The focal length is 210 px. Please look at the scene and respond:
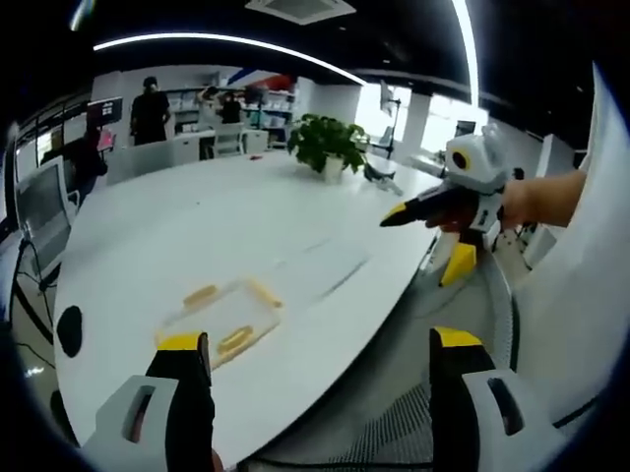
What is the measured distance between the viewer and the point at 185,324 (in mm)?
248

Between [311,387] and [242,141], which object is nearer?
[311,387]

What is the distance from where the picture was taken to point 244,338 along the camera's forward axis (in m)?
0.238

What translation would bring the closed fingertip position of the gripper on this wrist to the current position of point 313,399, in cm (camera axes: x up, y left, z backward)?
(-14.7, 0.6, -7.3)

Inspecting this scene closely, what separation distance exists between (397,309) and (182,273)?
41.6 centimetres

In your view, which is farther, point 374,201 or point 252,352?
point 374,201

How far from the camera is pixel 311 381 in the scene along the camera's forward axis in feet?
0.721

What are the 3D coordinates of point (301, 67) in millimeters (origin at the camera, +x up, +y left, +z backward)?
(4545, 500, -4221)

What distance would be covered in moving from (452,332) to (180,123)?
5.097m

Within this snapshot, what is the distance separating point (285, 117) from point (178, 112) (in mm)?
2938

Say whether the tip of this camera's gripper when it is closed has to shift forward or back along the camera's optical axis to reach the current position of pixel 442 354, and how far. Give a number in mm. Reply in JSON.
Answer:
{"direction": "back", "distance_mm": 53}

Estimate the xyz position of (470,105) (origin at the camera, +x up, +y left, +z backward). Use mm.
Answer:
(3049, -3474, -3174)

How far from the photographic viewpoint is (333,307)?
1.093 ft

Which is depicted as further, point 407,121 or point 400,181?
point 407,121

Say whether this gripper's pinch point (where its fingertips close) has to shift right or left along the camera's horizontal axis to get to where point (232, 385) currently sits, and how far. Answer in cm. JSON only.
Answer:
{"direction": "left", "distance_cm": 10.5}

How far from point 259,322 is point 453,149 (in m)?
0.356

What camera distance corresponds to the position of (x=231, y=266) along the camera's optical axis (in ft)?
1.230

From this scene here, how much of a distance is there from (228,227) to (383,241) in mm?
402

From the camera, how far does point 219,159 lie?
1.089 m

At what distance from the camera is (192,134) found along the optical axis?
2387mm

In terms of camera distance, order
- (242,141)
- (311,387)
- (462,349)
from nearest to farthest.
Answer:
(462,349)
(311,387)
(242,141)

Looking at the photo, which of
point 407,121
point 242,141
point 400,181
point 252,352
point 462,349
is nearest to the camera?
point 462,349

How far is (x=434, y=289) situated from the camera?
32.7 centimetres

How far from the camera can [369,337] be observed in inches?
11.35

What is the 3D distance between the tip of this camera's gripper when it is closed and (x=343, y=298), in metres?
0.240

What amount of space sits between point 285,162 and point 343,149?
428 millimetres

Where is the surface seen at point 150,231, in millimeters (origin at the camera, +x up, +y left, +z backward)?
(14, 449, -416)
